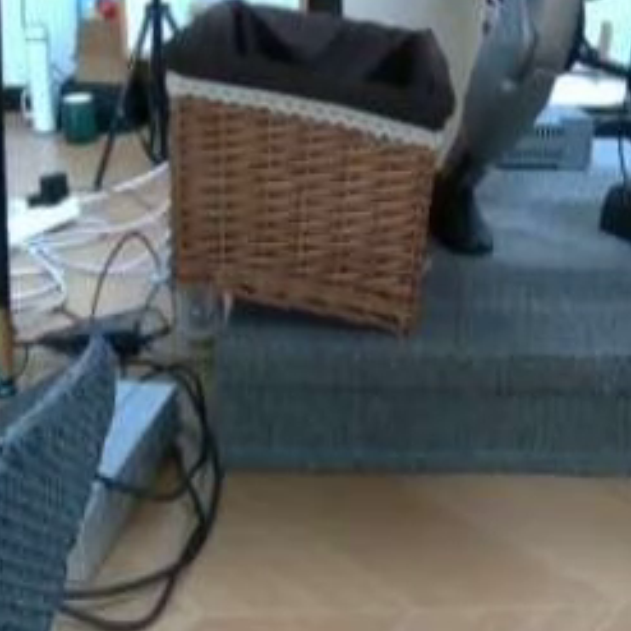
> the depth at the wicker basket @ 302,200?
Approximately 91.6 centimeters.
